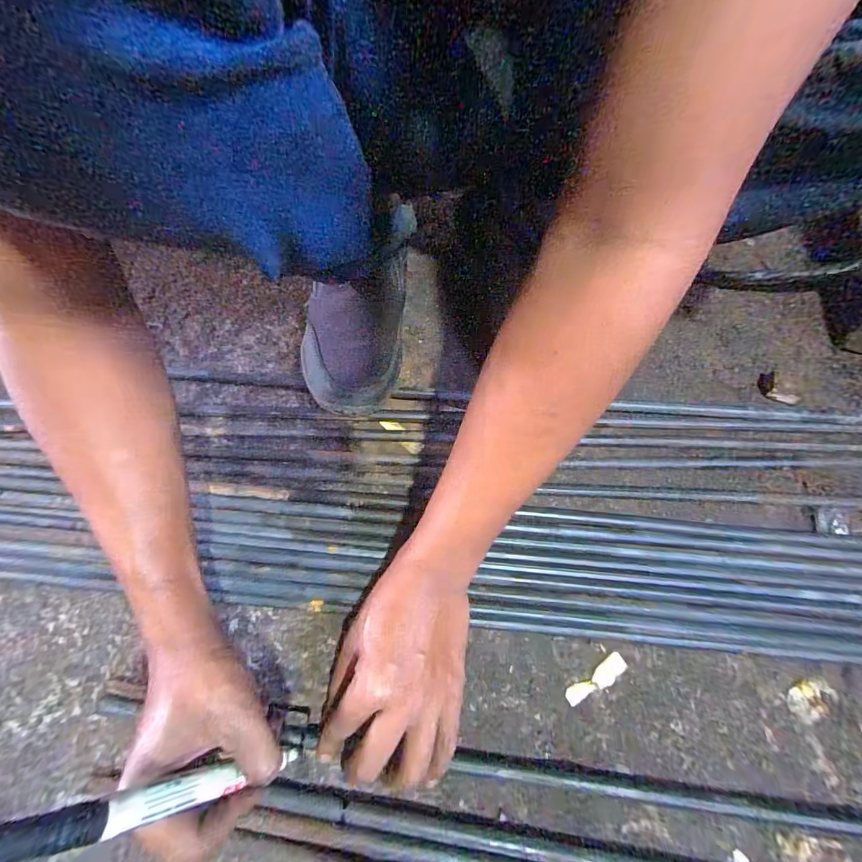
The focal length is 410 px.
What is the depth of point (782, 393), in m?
0.422
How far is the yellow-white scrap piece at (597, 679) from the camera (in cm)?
31.6
